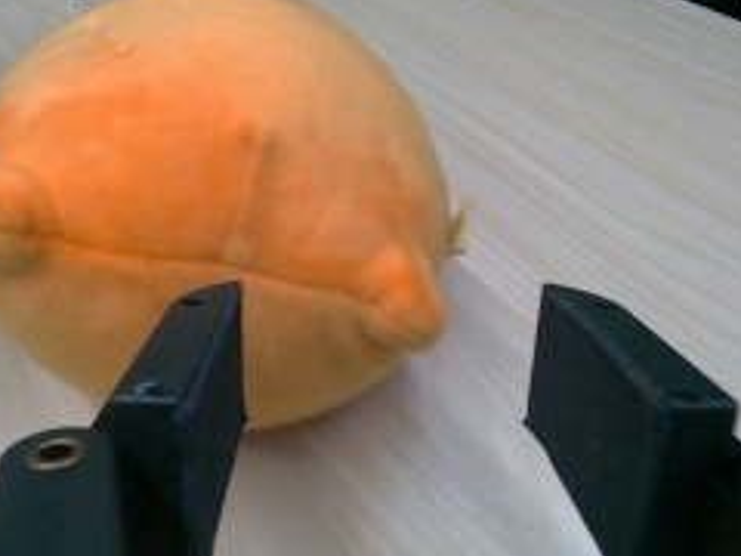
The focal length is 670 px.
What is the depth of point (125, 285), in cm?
13.3
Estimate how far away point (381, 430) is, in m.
0.205
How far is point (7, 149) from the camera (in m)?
0.132
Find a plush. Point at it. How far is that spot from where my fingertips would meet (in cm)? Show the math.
Where the fingertips would meet: pixel (376, 323), depth ≈ 11.2 cm
Plush: pixel (199, 152), depth ≈ 13.2 cm
Forward = object depth - fingertip depth = 13.2 - 11.2 = 2.0 cm
Right of the fingertips ≈ -3.3 cm
Down from the fingertips ≈ -3.2 cm
Total distance = sqrt(forward^2 + right^2 + down^2) = sqrt(2.0^2 + (-3.3)^2 + (-3.2)^2) = 5.0 cm
